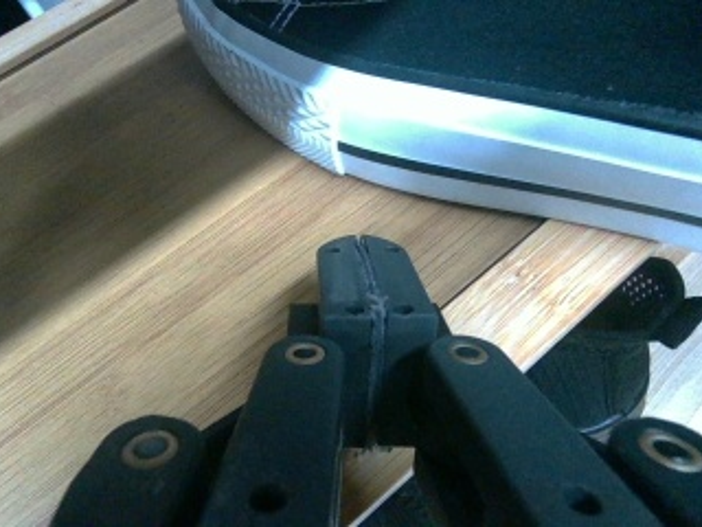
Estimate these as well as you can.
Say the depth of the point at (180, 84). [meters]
Approximately 0.168 m

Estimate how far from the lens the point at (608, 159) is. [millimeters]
Approximately 102 mm

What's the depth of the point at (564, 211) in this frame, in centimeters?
Approximately 11.4 cm

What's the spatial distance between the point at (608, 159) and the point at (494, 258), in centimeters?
Approximately 3.2 cm

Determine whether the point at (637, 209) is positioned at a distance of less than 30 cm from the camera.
Yes

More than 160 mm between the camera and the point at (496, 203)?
No

